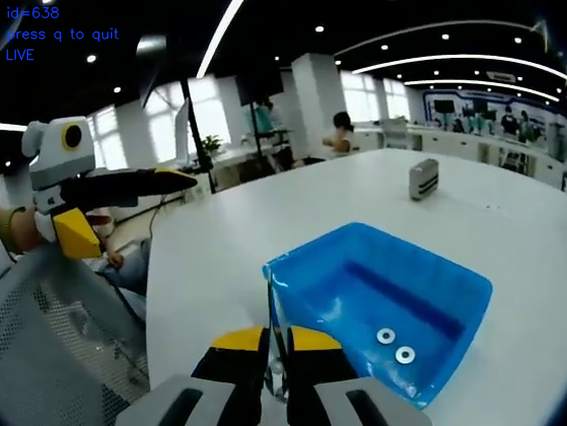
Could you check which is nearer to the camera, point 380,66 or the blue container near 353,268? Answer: blue container near 353,268
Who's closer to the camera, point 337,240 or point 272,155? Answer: point 337,240
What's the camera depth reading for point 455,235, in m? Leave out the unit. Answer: 0.245
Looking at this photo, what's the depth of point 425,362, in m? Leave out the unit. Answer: 0.105
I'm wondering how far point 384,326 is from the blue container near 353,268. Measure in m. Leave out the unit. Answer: 0.084
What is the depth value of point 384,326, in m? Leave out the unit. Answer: 0.151
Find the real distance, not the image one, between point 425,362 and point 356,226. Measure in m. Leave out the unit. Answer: 0.156
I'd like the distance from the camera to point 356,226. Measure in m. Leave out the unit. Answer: 0.224
